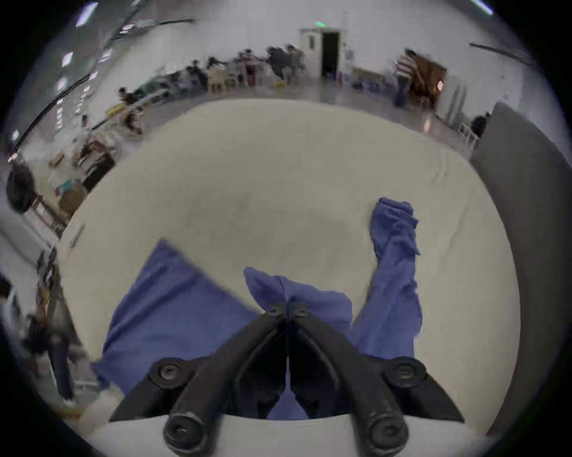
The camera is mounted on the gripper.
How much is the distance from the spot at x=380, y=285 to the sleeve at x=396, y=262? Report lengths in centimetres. Around 6.5 cm.
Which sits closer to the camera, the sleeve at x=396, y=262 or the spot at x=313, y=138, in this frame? The sleeve at x=396, y=262.
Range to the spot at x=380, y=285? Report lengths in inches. Around 10.2 in.
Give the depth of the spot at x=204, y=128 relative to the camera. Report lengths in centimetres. Around 70.7 cm.
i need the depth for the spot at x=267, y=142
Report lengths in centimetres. Around 54.9 cm.
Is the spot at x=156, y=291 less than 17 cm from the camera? No.
